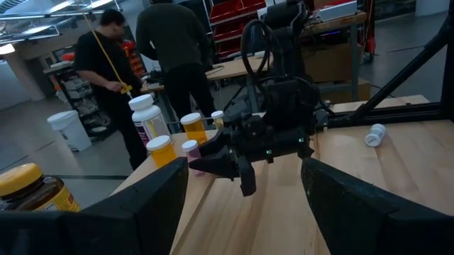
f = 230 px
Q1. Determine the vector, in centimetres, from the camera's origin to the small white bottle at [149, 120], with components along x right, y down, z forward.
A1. (-17.3, -2.0, 50.3)

